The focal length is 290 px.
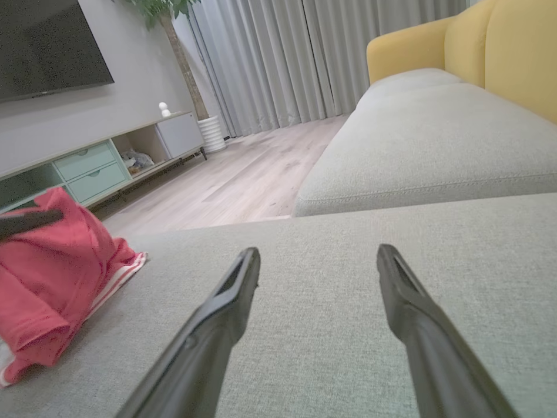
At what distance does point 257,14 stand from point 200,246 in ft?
12.193

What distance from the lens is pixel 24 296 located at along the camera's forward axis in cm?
27.1

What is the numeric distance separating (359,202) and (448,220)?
23.6cm

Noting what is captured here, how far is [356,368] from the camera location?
0.534ft

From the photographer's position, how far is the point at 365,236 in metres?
0.298

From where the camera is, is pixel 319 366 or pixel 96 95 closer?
pixel 319 366

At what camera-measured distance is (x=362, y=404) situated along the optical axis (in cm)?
14.3

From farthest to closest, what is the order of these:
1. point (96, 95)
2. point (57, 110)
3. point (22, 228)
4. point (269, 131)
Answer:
1. point (269, 131)
2. point (96, 95)
3. point (57, 110)
4. point (22, 228)

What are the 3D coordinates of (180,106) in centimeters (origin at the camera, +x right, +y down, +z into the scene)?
(-104.8, -110.9, 339.1)

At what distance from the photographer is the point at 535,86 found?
69.6 cm

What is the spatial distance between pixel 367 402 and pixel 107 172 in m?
2.434

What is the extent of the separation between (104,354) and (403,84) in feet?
5.862

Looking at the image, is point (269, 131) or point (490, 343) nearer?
point (490, 343)

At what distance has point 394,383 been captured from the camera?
0.482 ft

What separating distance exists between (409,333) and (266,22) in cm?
394.7

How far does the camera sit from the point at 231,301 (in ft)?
0.268

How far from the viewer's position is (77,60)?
7.744 feet

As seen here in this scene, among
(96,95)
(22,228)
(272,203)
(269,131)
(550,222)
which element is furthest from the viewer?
(269,131)

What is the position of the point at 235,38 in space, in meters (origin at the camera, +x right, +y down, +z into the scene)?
(-0.482, -1.975, 3.597)

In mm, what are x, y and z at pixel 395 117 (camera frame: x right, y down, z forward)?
(338, -264, 826)

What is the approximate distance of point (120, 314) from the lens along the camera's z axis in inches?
11.94

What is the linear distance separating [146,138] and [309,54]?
2002mm

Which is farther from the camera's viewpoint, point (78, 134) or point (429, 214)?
point (78, 134)
